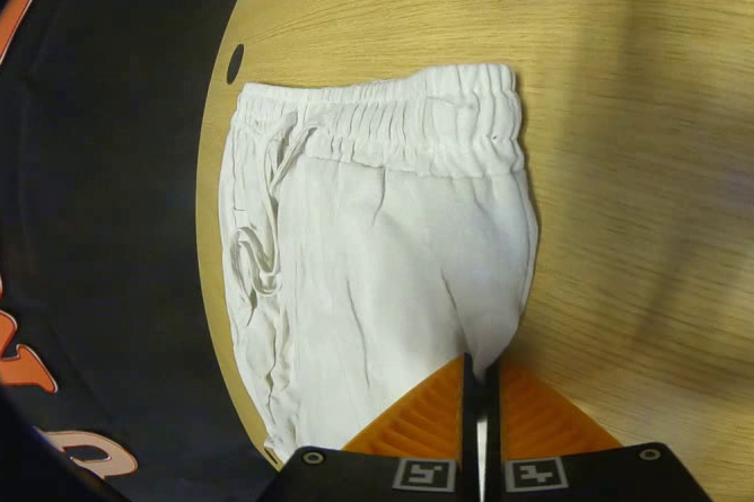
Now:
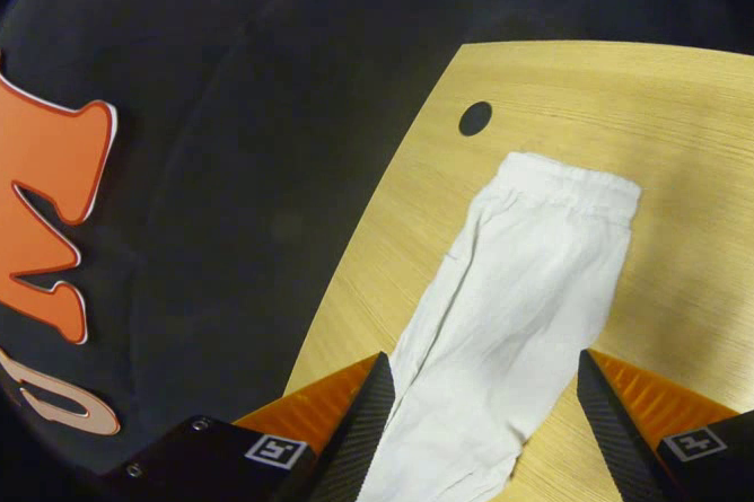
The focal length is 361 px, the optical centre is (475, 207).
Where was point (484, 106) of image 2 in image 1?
[240, 47]
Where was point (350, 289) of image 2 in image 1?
[208, 264]
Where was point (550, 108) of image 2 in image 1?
[274, 30]
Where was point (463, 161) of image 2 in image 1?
[231, 112]
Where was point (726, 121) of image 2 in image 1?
out of view
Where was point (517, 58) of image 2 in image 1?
out of view
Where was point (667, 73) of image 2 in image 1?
out of view
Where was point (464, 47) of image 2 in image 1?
out of view
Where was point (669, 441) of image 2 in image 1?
on the gripper
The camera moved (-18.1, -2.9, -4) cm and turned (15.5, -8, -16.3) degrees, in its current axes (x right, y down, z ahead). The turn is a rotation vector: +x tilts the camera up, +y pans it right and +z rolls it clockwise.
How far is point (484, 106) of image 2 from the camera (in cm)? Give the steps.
In image 1: (240, 47)
Lens distortion: too large to triangulate
Depth by eye ≈ 45.2 cm
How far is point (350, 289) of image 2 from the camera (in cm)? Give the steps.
In image 1: (208, 264)
Lens distortion: too large to triangulate
Depth by eye ≈ 49.0 cm
